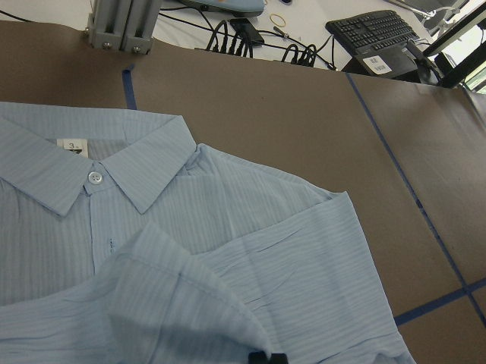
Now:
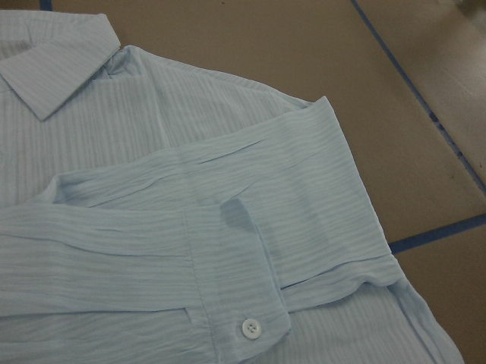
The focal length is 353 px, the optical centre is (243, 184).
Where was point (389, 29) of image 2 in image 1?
[385, 121]
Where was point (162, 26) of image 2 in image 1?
[220, 122]
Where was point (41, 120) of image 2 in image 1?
[141, 213]
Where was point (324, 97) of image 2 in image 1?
[345, 192]
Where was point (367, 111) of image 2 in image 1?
[373, 200]
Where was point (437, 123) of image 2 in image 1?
[422, 209]
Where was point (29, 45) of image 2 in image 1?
[125, 144]
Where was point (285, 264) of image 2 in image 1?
[324, 338]
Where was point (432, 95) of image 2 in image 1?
[417, 183]
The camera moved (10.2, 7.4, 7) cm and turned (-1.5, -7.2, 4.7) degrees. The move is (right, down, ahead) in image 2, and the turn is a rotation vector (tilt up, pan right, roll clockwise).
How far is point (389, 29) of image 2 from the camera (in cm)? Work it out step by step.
Same point in image 1: (385, 121)
Lens distortion: small
With the camera's turn undone = (385, 121) rotated by (1.5, 7.2, -4.7) degrees = (434, 93)
Parallax in y = 93 - 29 = 64 px
Pixels from centre = 93 - 184 = -91 px
Depth = (focal length * move down - pixels from centre * move ahead) / parallax = (353 * 7.4 - (-91) * 7) / 64 = (2612.2 - (-637)) / 64 = 3249.2 / 64 = 50.8 cm
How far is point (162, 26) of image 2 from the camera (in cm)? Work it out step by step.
Same point in image 1: (220, 122)
Lens distortion: small
With the camera's turn undone = (220, 122) rotated by (1.5, 7.2, -4.7) degrees = (259, 113)
Parallax in x = 259 - 162 = 97 px
Pixels from centre = 259 - 243 = 16 px
Depth = (focal length * move right - pixels from centre * move ahead) / parallax = (353 * 10.2 - 16 * 7) / 97 = (3600.6 - 112) / 97 = 3488.6 / 97 = 36.0 cm
